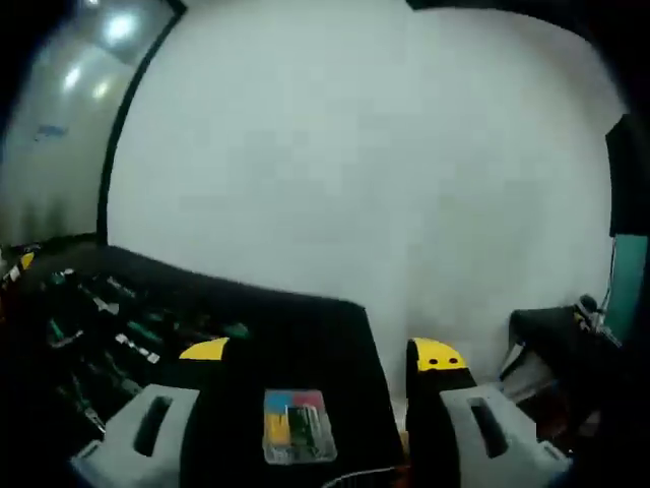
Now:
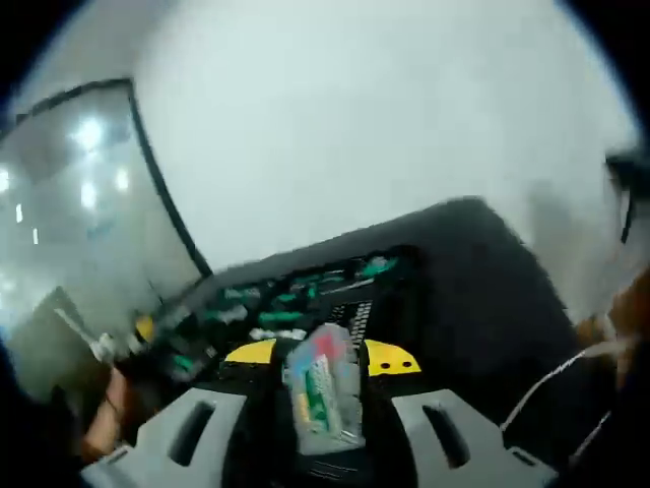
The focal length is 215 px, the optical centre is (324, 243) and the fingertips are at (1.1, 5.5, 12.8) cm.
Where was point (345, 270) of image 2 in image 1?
[211, 319]
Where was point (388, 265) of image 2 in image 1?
[246, 335]
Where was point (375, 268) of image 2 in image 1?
[235, 331]
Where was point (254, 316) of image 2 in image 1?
[124, 319]
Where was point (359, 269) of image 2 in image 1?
[222, 324]
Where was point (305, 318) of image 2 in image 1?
[163, 347]
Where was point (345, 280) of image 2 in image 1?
[207, 328]
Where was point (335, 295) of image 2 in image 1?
[194, 338]
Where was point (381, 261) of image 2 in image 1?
[242, 328]
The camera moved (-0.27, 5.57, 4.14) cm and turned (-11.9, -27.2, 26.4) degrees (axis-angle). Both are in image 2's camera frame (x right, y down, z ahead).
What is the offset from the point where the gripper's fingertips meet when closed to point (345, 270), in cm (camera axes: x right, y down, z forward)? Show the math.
Same point in image 1: (211, 319)
Lens distortion: too large to triangulate
Depth ≈ 37.5 cm
Right of the camera ≈ 3.8 cm
Down from the camera ≈ 4.9 cm
Offset = (right, down, depth) - fingertips = (3.8, 4.9, 37.5) - (1.1, 5.5, 12.8) = (2.7, -0.6, 24.7) cm
Between the fingers? no
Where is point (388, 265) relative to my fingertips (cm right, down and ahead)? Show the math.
Same point in image 1: (246, 335)
Lens distortion: too large to triangulate
Depth ≈ 31.3 cm
Right of the camera ≈ 9.7 cm
Down from the camera ≈ 3.4 cm
Offset = (right, down, depth) - fingertips = (9.7, 3.4, 31.3) - (1.1, 5.5, 12.8) = (8.6, -2.1, 18.5) cm
Between the fingers? no
